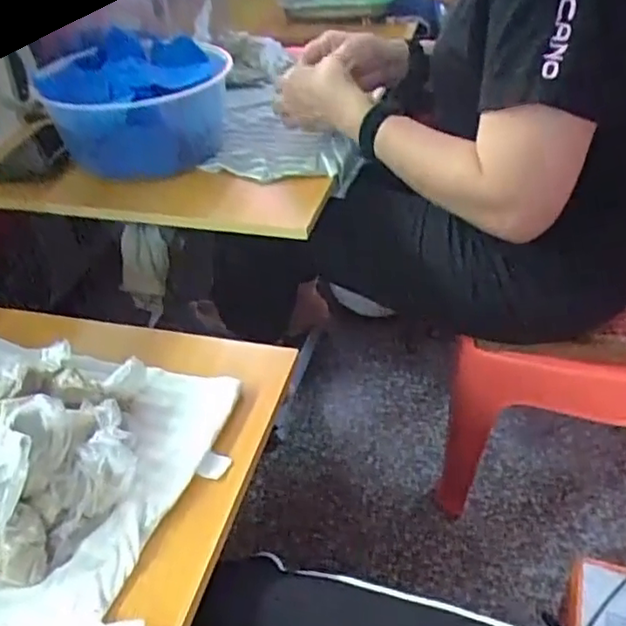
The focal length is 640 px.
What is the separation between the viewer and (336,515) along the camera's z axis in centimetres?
101.0

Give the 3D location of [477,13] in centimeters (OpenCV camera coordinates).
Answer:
(18.3, -33.3, 70.9)

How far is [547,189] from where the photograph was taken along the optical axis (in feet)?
1.919

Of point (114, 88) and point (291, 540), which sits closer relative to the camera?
point (114, 88)

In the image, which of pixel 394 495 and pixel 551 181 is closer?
pixel 551 181

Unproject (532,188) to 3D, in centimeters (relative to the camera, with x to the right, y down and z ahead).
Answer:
(20.3, -11.5, 59.1)

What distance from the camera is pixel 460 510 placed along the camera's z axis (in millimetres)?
1016

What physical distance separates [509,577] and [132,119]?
0.791 meters

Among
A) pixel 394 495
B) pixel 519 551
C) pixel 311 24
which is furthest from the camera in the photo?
pixel 311 24

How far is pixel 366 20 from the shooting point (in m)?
1.433

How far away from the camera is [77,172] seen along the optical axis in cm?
77.5

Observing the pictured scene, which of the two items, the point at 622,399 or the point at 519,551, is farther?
the point at 519,551

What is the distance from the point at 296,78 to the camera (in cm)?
69.5

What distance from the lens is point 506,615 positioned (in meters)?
0.873

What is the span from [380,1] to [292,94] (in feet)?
2.934

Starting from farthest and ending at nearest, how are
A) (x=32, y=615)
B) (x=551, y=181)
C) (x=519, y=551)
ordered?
1. (x=519, y=551)
2. (x=551, y=181)
3. (x=32, y=615)

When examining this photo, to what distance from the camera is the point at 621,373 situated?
75.5 centimetres

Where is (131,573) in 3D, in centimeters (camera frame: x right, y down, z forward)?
(-11.6, 16.7, 40.9)

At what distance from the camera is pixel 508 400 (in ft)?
2.704

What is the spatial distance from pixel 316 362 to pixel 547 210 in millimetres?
687

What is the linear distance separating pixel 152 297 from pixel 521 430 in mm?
669

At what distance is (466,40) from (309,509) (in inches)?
28.16

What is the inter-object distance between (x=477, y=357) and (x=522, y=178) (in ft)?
0.949
